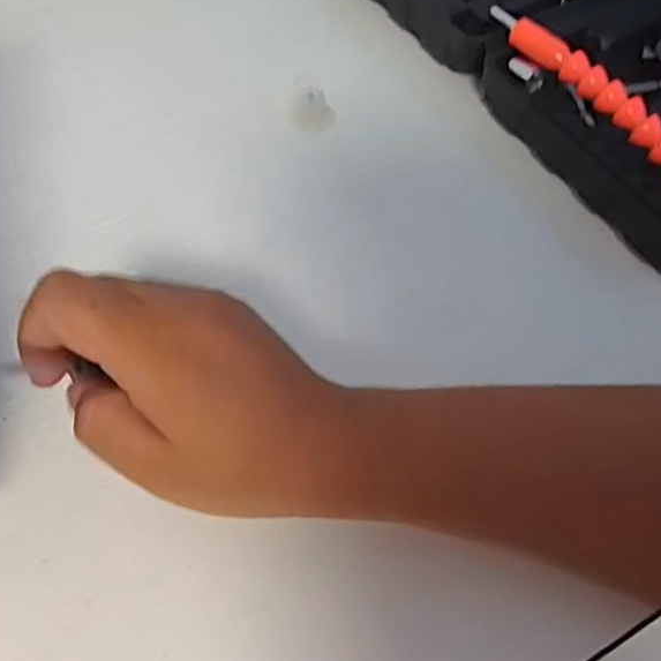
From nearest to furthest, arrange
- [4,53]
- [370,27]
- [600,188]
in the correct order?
1. [600,188]
2. [4,53]
3. [370,27]

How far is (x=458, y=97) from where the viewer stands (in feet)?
1.355

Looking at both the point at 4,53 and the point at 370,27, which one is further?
the point at 370,27

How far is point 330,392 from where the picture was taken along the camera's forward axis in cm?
22.5

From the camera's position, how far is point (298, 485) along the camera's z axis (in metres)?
0.205

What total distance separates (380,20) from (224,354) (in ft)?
1.064

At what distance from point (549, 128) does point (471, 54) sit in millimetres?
70

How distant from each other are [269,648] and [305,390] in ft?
0.352

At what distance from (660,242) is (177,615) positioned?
0.931 feet

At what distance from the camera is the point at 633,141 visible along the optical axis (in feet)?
1.174

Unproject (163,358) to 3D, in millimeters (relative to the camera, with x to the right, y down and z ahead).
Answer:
(-50, 9, 192)

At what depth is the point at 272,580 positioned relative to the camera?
0.834 ft

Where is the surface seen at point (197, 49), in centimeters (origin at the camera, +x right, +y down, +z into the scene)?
(-8.4, -17.5, 42.5)

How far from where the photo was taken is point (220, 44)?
428mm

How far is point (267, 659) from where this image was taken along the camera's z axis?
242 mm

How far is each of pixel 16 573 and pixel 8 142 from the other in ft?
0.777

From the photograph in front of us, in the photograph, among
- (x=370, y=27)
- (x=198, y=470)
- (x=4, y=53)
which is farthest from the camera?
(x=370, y=27)

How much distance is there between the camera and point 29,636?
0.782 feet

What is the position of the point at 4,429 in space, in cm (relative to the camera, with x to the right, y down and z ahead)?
(-14.8, 4.5, 28.7)

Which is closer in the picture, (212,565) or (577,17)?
(212,565)

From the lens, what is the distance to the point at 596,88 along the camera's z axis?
1.190ft

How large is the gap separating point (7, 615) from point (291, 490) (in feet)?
0.439

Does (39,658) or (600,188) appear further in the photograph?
(600,188)
